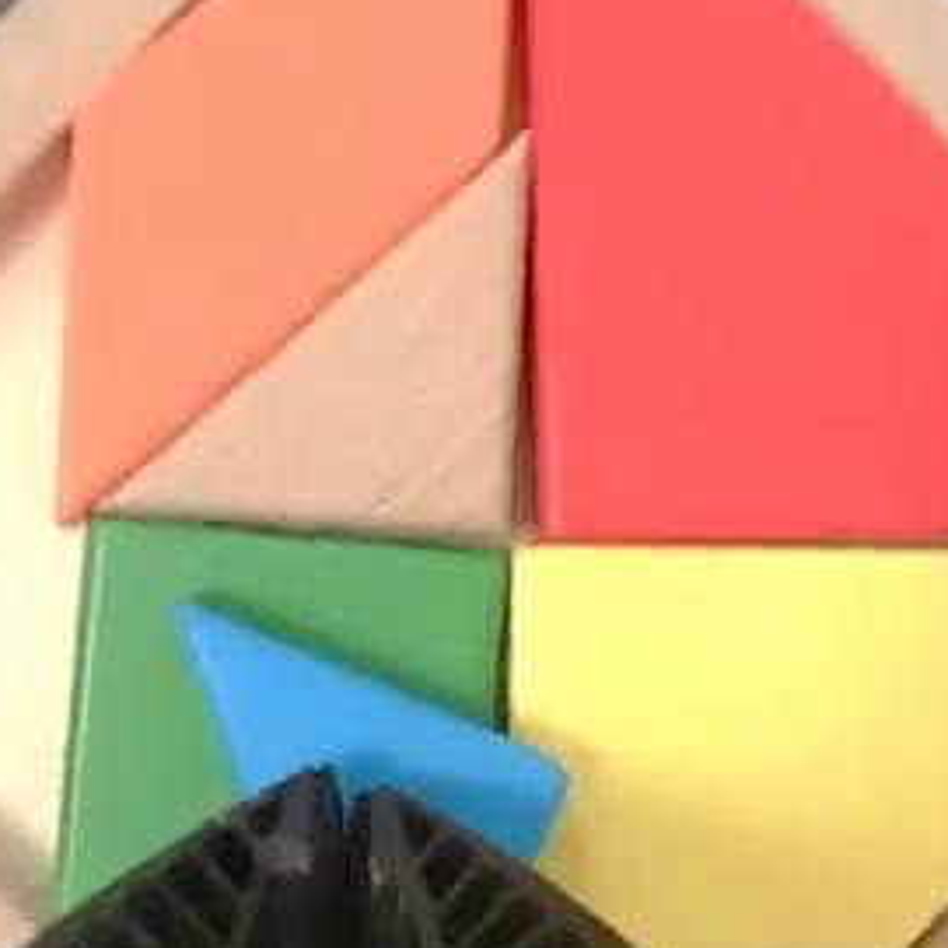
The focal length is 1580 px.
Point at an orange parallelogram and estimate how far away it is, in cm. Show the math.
Location: (302, 138)
Edge pixels: (186, 12), (390, 248)
Apparent size = √((390 - 186)² + (248 - 12)²) = 312 px
Real size ≈ 2.6 cm
Distance from the camera = focal length · real size / apparent size = 1580 · 2.6 / 312 = 13.2 cm
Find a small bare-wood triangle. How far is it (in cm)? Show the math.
Location: (397, 407)
Edge pixels: (315, 320), (502, 533)
Apparent size = √((502 - 315)² + (533 - 320)²) = 283 px
Real size ≈ 2.4 cm
Distance from the camera = focal length · real size / apparent size = 1580 · 2.4 / 283 = 13.4 cm
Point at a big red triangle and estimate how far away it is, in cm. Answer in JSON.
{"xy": [816, 267], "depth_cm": 13.5}
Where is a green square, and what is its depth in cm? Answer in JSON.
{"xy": [148, 701], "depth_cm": 13.2}
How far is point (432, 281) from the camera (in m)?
0.133
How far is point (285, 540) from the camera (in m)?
0.132
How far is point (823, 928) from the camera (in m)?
0.139
